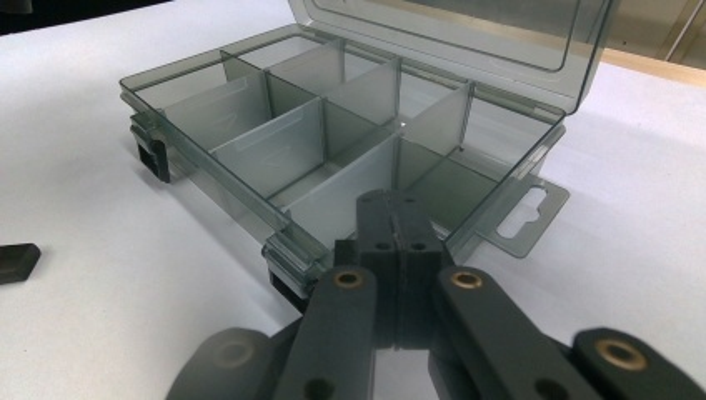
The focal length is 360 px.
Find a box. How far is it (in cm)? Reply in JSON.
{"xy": [410, 95], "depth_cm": 22.1}
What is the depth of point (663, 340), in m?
0.130
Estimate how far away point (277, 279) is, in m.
0.134
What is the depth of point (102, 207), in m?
0.184
